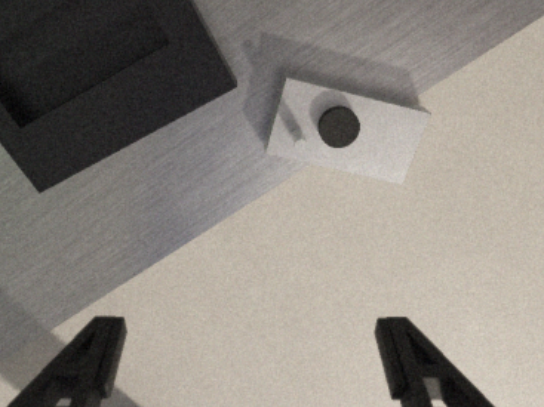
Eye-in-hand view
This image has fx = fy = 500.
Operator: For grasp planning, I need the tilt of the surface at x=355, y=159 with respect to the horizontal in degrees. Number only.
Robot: 0
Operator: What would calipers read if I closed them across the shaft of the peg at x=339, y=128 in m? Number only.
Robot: 0.025
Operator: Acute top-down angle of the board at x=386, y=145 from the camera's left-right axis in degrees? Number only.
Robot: 15
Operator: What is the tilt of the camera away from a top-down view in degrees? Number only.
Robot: 26
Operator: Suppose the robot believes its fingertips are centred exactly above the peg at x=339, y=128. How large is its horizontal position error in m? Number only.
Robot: 0.058
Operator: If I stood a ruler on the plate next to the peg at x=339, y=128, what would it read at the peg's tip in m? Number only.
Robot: 0.007
